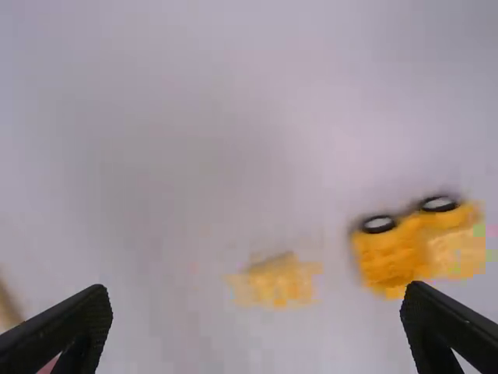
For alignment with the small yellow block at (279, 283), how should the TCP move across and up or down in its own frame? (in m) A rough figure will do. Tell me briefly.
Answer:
Move 0.02 m to the right and 0.10 m down.
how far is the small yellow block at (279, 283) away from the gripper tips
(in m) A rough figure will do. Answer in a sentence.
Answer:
The small yellow block at (279, 283) is located 0.15 m from the end effector's fingertips.
